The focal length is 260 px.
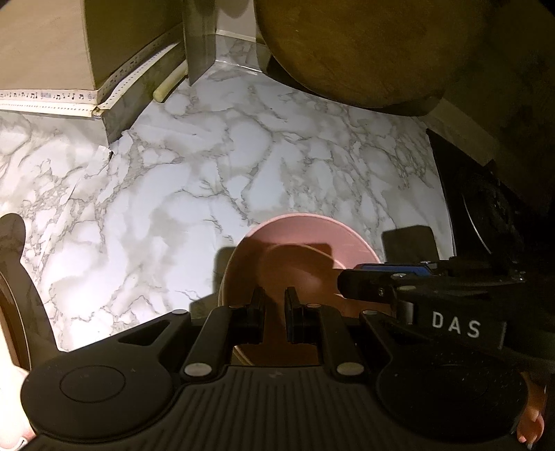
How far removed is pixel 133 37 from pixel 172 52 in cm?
9.2

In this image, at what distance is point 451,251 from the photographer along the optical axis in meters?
0.33

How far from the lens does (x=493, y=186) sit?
1.261 ft

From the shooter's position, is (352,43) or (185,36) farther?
(352,43)

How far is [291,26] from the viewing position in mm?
269

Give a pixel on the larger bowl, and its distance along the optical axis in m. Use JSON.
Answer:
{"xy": [312, 227], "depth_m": 0.178}

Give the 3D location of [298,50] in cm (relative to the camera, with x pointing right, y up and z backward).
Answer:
(3.4, 26.0, -30.8)

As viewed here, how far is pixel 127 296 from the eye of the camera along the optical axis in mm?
199

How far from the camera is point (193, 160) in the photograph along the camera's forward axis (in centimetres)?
27.7

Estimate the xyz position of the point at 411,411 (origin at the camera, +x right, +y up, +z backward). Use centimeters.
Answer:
(2.9, -3.9, -4.0)

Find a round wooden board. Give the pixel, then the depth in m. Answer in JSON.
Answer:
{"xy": [364, 45], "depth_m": 0.294}

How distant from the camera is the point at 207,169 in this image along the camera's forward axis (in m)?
0.28

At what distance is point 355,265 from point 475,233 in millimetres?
345

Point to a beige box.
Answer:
(44, 42)

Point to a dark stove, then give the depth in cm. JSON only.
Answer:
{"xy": [485, 215], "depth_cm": 37.1}

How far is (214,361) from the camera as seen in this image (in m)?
0.06

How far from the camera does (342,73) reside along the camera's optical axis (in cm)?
34.5

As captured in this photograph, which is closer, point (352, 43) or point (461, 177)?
point (352, 43)

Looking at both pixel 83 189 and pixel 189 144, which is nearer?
pixel 83 189

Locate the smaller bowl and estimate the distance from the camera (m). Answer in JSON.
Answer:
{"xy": [301, 274], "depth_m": 0.189}

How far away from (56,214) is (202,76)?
29.5 centimetres

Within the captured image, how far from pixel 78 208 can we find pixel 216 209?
0.15m
